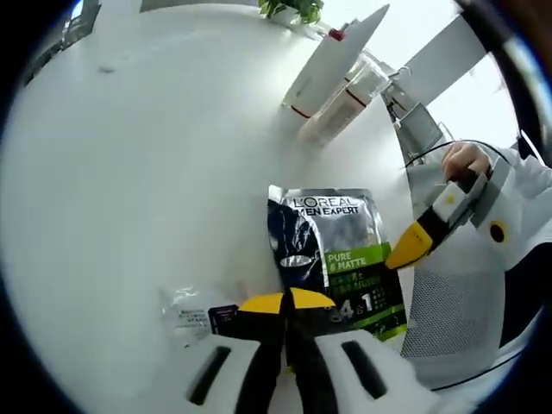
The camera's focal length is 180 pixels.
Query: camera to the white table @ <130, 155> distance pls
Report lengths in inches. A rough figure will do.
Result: about 4 inches
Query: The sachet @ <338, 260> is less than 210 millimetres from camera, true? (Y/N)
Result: Y
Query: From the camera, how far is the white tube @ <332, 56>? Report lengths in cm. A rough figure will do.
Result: about 11 centimetres
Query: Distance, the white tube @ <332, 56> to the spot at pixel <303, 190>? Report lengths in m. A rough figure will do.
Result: about 0.13 metres
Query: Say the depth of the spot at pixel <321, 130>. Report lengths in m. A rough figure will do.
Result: about 0.19 metres
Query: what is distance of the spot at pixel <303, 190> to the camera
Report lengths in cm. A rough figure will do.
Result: about 16 centimetres
